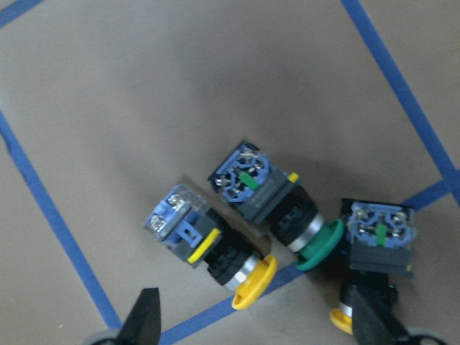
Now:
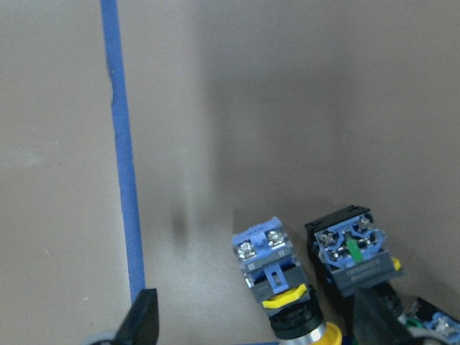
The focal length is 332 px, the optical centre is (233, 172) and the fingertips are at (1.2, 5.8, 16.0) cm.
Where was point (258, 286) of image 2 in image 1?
[178, 248]
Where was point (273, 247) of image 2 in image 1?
[176, 209]
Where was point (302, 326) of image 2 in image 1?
[232, 265]
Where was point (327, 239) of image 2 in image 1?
[222, 182]
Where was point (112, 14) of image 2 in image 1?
out of view
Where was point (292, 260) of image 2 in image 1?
[198, 213]
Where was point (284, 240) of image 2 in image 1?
[183, 199]
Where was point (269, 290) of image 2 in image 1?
[187, 246]
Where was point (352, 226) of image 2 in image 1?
[237, 160]
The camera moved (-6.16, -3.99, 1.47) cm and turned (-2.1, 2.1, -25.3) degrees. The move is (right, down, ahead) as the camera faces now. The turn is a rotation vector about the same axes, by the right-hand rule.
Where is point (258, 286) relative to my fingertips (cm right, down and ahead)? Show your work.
Same point in image 1: (178, 248)
Lens distortion: small
Without the rotation = (178, 248) rotated by (2.1, -2.1, 25.3) degrees = (141, 203)
Parallax in x = 141 − 258 = -117 px
Pixels from centre = 141 − 233 = -92 px
Depth = (focal length × move right − pixels from centre × move ahead) ÷ parallax = (332 × (-6.16) − (-92) × 1.47) ÷ (-117) = (-2045.12 − (-135.24)) ÷ (-117) = -1909.88 ÷ (-117) = 16.3 cm
Right of the camera = (x − centre x) × depth ÷ focal length = (258 − 233) × 16.3 ÷ 332 = 1.2 cm
Down from the camera = (y − centre y) × depth ÷ focal length = (286 − 172) × 16.3 ÷ 332 = 5.6 cm
From the fingertips = (right, down, depth) − fingertips = (1.2, 5.6, 16.3) − (1.2, 5.8, 16.0) = (0.0, -0.2, 0.3) cm
Between the fingers? yes
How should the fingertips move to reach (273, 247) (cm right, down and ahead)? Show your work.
Same point in image 1: (176, 209)
Lens distortion: small
Without the rotation = (176, 209) rotated by (2.1, -2.1, 25.3) degrees = (156, 167)
Parallax in x = 156 − 273 = -117 px
Pixels from centre = 156 − 233 = -77 px
Depth = (focal length × move right − pixels from centre × move ahead) ÷ parallax = (332 × (-6.16) − (-77) × 1.47) ÷ (-117) = (-2045.12 − (-113.19)) ÷ (-117) = -1931.93 ÷ (-117) = 16.5 cm
Right of the camera = (x − centre x) × depth ÷ focal length = (273 − 233) × 16.5 ÷ 332 = 2.0 cm
Down from the camera = (y − centre y) × depth ÷ focal length = (247 − 172) × 16.5 ÷ 332 = 3.7 cm
From the fingertips = (right, down, depth) − fingertips = (2.0, 3.7, 16.5) − (1.2, 5.8, 16.0) = (0.8, -2.1, 0.5) cm
Between the fingers? no
